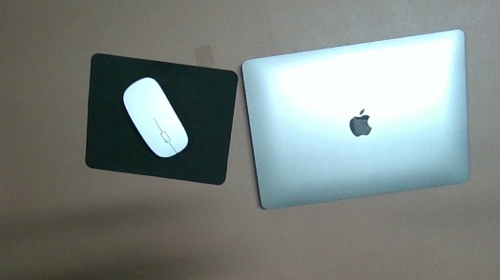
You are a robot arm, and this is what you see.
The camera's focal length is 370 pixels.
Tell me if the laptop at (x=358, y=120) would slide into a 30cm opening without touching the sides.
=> yes
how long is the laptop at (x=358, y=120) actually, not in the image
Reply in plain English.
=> That's around 30.4cm.
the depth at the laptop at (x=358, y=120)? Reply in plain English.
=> It's roughly 51.6cm from the lens.
